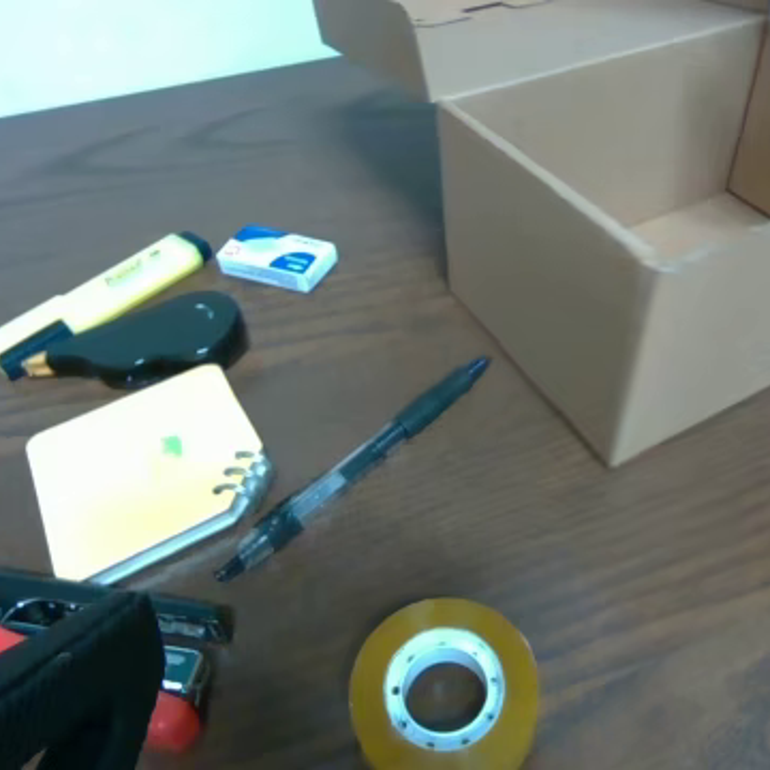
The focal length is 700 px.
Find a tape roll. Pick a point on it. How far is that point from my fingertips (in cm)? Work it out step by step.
Where the fingertips would meet: at (467, 631), depth ≈ 9.5 cm
Tape roll: at (441, 632), depth ≈ 21.4 cm
Forward = object depth - fingertip depth = 21.4 - 9.5 = 11.9 cm
Right of the fingertips ≈ -0.9 cm
Down from the fingertips ≈ 4.2 cm
Distance = sqrt(forward^2 + right^2 + down^2) = sqrt(11.9^2 + (-0.9)^2 + 4.2^2) = 12.7 cm
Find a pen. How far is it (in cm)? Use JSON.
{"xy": [289, 516], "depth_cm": 25.7}
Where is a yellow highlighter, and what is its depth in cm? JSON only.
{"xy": [80, 309], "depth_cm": 33.1}
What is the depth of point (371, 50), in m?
0.326
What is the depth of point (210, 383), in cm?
29.4
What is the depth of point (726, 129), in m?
0.375
